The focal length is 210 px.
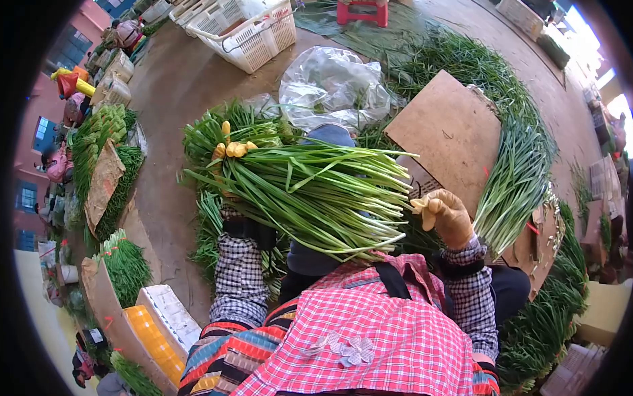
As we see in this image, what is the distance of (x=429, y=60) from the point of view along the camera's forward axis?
0.886 m

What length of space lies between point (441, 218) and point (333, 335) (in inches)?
9.83

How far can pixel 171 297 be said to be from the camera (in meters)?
0.890

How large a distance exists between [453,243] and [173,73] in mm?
1959

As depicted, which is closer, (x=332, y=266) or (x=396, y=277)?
(x=396, y=277)

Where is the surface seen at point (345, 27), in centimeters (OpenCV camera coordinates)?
(17.3, -113.8, 102.5)

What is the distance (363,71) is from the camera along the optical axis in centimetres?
85.2

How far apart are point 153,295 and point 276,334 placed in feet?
3.588

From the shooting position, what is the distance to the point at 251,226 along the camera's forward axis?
0.361m

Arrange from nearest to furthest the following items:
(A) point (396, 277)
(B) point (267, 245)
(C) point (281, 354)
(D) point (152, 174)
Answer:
(C) point (281, 354)
(A) point (396, 277)
(B) point (267, 245)
(D) point (152, 174)

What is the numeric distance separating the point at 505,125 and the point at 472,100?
0.137 m

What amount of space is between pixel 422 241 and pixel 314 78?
0.927 metres

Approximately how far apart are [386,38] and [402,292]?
141.0 centimetres

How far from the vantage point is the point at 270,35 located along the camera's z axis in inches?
33.71

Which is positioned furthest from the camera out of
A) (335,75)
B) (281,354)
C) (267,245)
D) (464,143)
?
(335,75)

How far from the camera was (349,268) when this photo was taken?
15.04 inches

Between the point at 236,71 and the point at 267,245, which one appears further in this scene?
the point at 236,71

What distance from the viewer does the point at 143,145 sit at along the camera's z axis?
1116 mm

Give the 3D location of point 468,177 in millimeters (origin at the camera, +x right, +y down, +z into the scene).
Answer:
(393, -59, 431)

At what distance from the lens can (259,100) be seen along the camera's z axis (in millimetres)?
898

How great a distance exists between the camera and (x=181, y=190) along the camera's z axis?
3.313 ft

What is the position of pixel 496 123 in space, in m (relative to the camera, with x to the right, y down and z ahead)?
(0.557, -0.242, 0.429)

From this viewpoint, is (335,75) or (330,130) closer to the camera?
(330,130)
